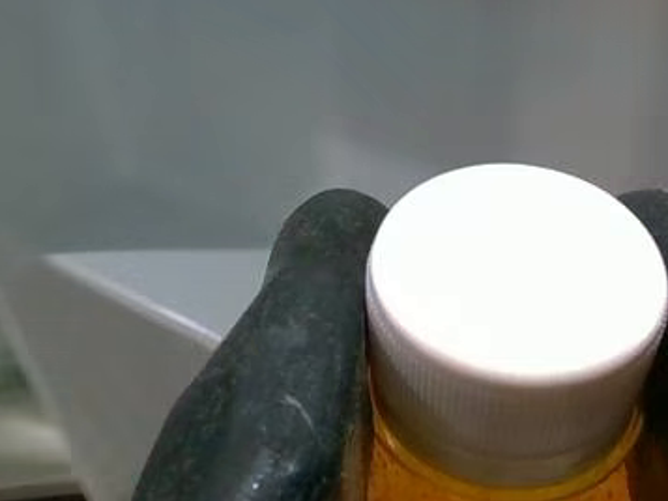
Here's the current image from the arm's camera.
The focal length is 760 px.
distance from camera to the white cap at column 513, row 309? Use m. 0.065m
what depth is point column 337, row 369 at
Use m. 0.064m
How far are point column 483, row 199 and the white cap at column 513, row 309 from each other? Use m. 0.015m
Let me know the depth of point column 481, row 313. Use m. 0.066m
